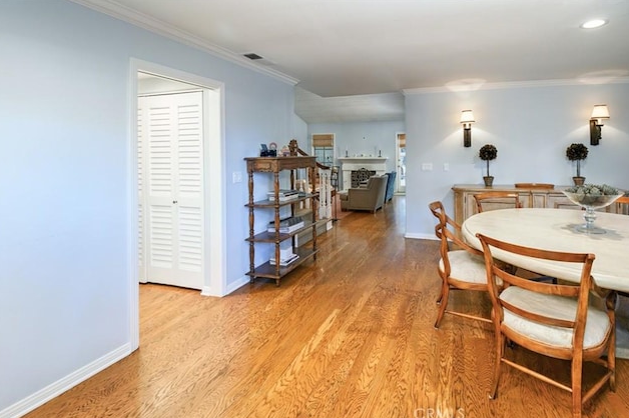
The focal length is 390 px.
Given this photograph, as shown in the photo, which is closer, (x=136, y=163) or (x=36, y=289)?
(x=36, y=289)

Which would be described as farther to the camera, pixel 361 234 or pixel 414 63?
pixel 361 234

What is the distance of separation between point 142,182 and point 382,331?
2674mm

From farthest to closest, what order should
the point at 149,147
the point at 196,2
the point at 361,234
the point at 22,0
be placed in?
the point at 361,234 > the point at 149,147 > the point at 196,2 > the point at 22,0

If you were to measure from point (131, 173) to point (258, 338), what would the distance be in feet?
4.63

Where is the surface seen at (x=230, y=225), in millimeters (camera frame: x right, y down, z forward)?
(-797, 158, 3687)

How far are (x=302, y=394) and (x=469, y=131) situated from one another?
14.7ft

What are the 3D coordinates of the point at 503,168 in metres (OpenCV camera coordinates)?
(2.62, -0.56, 5.39)

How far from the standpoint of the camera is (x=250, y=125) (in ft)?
13.0

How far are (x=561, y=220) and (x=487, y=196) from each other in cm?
89

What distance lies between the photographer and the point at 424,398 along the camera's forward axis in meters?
2.02

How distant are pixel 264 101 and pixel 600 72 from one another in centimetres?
393

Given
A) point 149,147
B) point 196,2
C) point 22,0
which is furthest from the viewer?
point 149,147

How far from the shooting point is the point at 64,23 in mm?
2087

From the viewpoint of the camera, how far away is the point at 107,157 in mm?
2341

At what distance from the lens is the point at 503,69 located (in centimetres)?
433

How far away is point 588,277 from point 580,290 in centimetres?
7

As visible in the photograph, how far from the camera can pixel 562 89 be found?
5052mm

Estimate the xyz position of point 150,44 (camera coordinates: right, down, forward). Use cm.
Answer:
(-113, -114, 268)

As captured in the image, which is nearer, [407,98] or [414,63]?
[414,63]

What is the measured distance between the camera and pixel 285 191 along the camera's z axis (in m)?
4.36

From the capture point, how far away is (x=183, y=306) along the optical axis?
131 inches

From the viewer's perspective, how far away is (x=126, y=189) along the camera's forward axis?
247 cm
